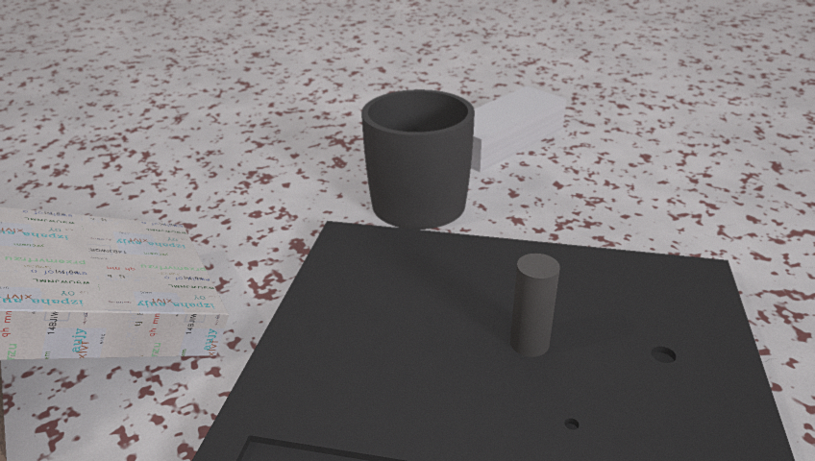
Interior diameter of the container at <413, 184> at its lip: 5 cm
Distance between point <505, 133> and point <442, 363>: 20 cm
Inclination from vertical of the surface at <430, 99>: 0°
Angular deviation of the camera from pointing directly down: 56°
